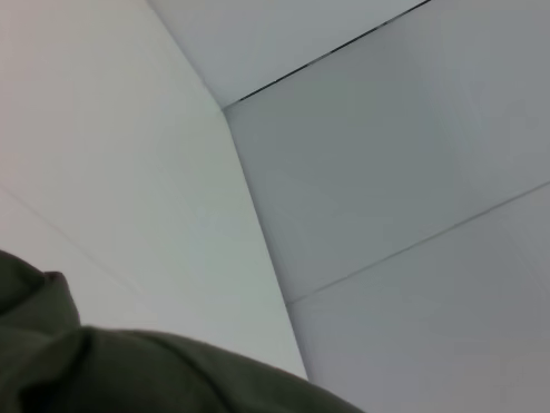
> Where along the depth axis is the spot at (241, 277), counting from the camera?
74.5 centimeters
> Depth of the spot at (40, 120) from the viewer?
43.4 centimeters
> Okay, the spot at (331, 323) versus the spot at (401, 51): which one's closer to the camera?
the spot at (331, 323)
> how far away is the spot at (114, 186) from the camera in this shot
50.2 centimeters
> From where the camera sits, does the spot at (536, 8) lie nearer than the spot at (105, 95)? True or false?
false
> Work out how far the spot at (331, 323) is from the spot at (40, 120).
53.2 centimeters
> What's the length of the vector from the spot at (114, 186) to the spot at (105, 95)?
11.9 centimeters
